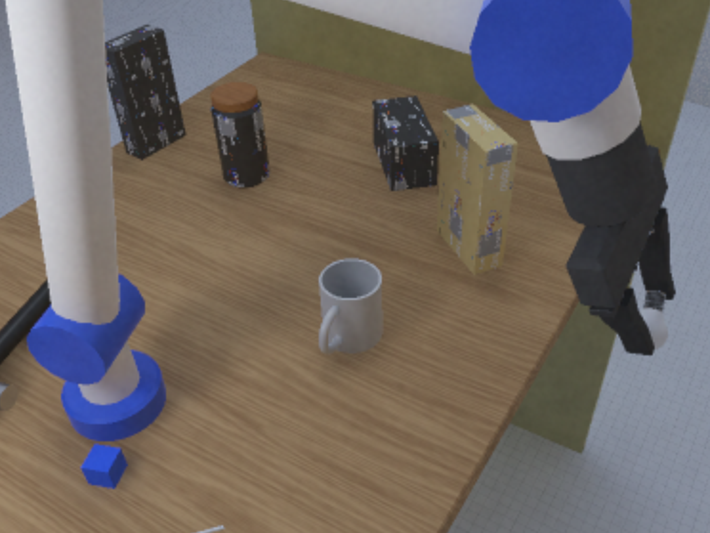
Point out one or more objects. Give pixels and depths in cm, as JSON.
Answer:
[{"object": "jar", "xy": [239, 134], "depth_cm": 99.4}, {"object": "box", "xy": [144, 90], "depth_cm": 107.6}]

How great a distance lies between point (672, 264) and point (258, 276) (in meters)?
1.495

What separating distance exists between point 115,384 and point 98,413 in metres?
0.033

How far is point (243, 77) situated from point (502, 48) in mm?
1030

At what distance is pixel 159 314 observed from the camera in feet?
2.824

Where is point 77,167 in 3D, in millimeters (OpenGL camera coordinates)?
(-199, 71, -531)

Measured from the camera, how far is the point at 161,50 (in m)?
1.074

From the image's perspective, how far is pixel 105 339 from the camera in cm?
65.0

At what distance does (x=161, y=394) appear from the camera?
0.741 meters

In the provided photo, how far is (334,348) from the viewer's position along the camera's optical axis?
0.778 m

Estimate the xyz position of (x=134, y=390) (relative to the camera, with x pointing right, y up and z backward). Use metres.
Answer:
(-0.218, -0.123, -0.726)

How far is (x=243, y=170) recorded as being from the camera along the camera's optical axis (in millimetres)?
1030

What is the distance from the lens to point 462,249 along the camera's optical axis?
0.904 m

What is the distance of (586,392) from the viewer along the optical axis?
1.457 meters
